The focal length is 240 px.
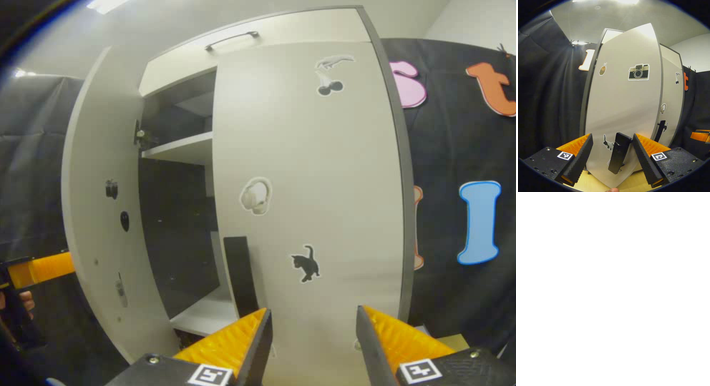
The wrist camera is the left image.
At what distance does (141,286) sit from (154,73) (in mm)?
534

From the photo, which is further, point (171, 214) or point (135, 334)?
point (171, 214)

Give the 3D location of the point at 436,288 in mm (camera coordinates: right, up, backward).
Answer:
(563, -347, -512)

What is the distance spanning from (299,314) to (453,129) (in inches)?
28.11

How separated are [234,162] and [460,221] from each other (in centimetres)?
65.5

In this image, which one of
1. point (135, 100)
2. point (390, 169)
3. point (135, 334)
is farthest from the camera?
point (135, 100)

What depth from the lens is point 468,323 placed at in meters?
0.425

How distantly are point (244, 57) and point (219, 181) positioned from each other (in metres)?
0.260

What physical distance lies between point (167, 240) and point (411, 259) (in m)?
0.512

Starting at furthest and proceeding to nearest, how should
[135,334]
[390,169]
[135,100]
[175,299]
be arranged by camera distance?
[175,299] > [135,100] > [135,334] > [390,169]

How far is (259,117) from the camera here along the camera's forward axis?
1.093ft

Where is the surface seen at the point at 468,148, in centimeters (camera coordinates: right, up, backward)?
(60.8, 17.9, -45.9)

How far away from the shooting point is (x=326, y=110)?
29.8 centimetres

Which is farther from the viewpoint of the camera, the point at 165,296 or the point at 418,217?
the point at 418,217

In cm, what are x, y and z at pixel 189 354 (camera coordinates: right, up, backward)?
(-3.9, -8.4, -8.2)

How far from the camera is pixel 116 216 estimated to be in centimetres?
38.6

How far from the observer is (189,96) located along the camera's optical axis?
493 millimetres

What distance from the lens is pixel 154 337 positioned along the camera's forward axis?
1.214 ft

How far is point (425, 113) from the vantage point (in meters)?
0.541

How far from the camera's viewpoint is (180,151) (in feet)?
1.587

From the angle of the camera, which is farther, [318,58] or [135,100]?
[135,100]

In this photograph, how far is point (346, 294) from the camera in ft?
0.930

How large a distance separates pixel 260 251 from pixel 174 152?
1.024ft
